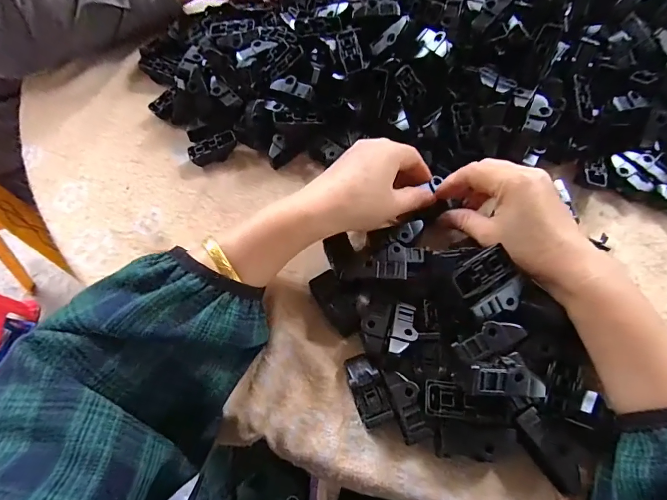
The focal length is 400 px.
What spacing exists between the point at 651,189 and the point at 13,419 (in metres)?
0.485

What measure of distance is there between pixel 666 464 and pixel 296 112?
0.354 meters

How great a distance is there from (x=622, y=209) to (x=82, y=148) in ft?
1.714

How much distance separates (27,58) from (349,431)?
0.529m

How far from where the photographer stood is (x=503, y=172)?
28.6 centimetres

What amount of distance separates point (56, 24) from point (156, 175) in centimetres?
22.7

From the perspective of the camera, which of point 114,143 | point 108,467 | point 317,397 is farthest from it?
point 114,143

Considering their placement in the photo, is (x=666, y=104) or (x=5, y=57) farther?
(x=5, y=57)

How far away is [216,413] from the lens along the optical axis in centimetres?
26.8

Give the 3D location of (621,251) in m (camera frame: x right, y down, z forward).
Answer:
(0.240, 0.002, 0.330)

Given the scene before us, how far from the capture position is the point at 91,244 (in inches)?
13.61

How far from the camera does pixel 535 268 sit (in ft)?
0.871

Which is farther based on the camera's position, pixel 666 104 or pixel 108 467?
pixel 666 104

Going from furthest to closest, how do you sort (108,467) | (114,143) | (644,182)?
(114,143) > (644,182) > (108,467)

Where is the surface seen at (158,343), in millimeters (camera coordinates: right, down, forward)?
(-106, 57, 239)

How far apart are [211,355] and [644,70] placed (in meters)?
0.438

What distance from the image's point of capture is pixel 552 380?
0.264 meters

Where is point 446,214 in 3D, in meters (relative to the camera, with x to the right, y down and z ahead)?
(0.094, -0.030, 0.329)

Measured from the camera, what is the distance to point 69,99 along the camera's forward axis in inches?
17.25

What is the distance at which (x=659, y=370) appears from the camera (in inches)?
8.95

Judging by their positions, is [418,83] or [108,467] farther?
[418,83]

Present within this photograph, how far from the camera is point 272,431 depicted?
26.5cm

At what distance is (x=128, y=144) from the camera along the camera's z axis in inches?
15.72
